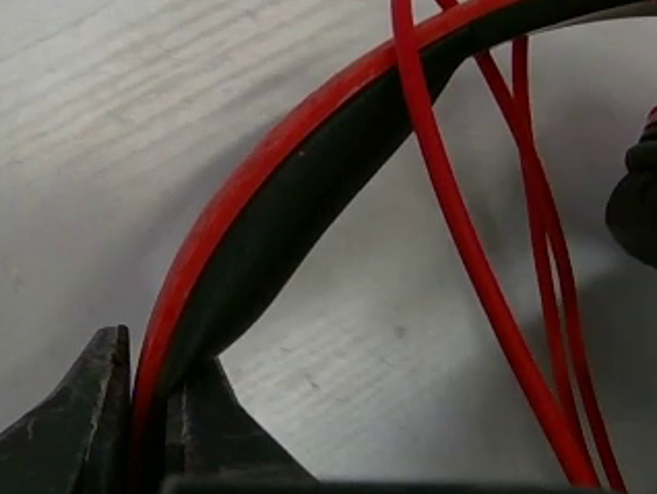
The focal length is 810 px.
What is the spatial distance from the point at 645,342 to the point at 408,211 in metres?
0.070

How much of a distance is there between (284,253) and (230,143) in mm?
62

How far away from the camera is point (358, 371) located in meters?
0.191

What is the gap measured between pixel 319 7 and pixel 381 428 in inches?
3.83

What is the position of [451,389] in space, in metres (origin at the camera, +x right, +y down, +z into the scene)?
(0.028, 0.034, 0.199)

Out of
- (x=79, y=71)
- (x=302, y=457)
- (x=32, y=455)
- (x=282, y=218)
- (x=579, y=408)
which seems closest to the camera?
(x=32, y=455)

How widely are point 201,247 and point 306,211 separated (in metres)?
0.017

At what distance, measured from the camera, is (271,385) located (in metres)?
0.185

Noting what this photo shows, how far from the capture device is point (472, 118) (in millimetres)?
197

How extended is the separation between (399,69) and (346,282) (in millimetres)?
75

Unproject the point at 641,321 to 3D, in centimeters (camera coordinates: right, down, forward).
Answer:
(7.6, 1.8, 21.3)

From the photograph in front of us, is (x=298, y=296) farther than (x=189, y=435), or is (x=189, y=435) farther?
(x=298, y=296)

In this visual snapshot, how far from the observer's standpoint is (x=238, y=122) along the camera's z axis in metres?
0.179

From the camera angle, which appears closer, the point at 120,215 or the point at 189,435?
the point at 189,435

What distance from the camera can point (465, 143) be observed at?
196 mm

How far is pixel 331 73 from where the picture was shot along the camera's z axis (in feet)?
0.607

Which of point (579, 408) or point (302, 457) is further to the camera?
point (579, 408)

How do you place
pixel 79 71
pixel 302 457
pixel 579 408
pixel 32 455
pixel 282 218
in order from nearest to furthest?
pixel 32 455 < pixel 282 218 < pixel 79 71 < pixel 302 457 < pixel 579 408

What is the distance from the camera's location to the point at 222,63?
177 mm

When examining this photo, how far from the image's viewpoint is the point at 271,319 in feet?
0.603

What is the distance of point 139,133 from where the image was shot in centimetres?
17.2

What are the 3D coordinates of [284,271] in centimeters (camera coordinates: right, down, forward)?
(-0.7, 0.4, 12.5)
